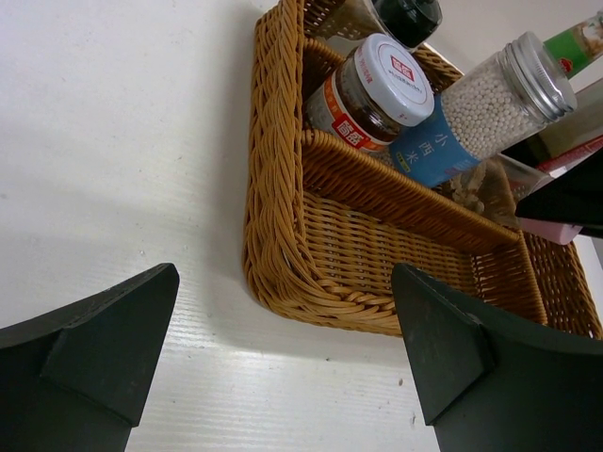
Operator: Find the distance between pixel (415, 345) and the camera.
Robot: 12.1 centimetres, roughly.
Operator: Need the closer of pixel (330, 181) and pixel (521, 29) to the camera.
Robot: That's pixel (330, 181).
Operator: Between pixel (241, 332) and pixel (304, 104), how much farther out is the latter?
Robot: About 4.1 centimetres.
